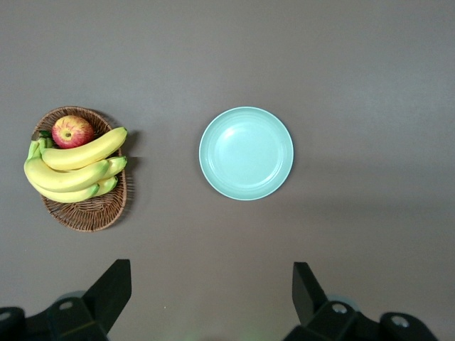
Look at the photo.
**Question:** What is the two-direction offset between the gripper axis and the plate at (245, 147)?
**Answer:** The gripper should go 1.7 in to the right and 3.2 in up.

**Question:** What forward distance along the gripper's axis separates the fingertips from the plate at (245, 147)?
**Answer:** 17.3 in ahead.

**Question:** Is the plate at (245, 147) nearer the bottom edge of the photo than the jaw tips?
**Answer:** No.

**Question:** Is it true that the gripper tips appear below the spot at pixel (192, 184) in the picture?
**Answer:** Yes.

